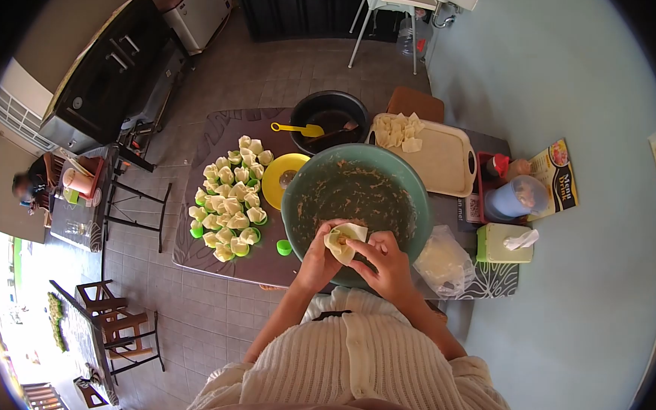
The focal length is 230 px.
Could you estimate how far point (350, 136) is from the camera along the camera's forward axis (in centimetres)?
73.8

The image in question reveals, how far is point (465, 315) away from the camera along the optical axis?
35.46 inches

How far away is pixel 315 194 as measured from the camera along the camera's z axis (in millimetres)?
656

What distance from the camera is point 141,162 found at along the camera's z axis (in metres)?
1.532

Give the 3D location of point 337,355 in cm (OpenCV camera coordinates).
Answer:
(1.0, 17.1, 22.3)

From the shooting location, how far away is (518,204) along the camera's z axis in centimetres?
47.2

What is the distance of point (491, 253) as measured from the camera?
1.795 ft

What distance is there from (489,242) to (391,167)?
373mm

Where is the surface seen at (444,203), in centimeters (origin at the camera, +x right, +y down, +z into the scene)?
(37.2, -0.8, 67.2)

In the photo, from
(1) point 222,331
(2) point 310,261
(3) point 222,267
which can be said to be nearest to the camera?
(2) point 310,261

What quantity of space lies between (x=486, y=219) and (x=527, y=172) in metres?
0.212

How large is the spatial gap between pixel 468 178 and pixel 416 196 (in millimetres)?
277

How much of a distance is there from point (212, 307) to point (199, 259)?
0.926 meters

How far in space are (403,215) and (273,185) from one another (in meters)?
0.391

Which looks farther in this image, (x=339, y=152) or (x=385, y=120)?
(x=385, y=120)

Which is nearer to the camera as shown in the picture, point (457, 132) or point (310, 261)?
point (310, 261)

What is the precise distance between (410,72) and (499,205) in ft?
5.418

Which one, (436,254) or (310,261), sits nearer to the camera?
(310,261)

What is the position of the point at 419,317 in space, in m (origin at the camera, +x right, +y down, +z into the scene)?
(0.147, 0.180, 0.320)

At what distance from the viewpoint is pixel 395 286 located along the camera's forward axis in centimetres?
31.1

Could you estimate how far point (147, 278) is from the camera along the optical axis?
1363mm

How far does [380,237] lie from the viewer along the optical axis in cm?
32.9

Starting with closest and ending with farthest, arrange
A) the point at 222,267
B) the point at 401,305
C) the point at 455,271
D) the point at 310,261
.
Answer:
the point at 401,305 → the point at 310,261 → the point at 455,271 → the point at 222,267
